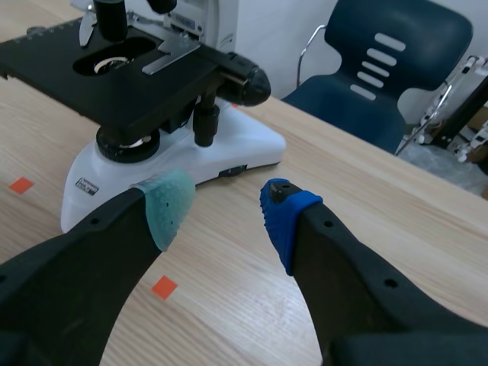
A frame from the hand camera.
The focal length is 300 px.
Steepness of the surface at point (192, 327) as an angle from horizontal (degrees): 0°
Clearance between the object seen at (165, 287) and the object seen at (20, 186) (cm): 19.7 cm
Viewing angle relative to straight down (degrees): 40°
